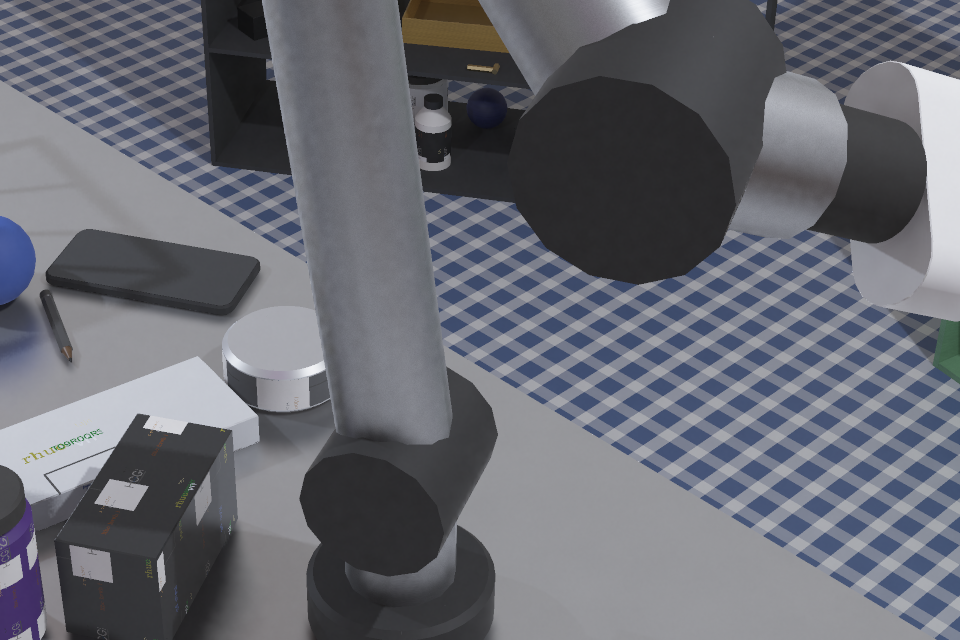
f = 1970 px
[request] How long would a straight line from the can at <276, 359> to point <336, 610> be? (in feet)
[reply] Roughly 0.8 ft.
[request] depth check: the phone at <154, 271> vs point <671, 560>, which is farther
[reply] The phone at <154, 271>, I'd say.
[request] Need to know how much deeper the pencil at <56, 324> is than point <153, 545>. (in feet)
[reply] By about 0.9 ft.
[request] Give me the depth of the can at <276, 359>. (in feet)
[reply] 4.3 ft or so.
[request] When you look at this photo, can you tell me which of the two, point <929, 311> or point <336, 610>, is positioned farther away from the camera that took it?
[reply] Probably point <336, 610>.
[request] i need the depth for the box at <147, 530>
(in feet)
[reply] I'd say 3.7 ft.
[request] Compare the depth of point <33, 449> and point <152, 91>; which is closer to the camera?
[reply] It's point <33, 449>.
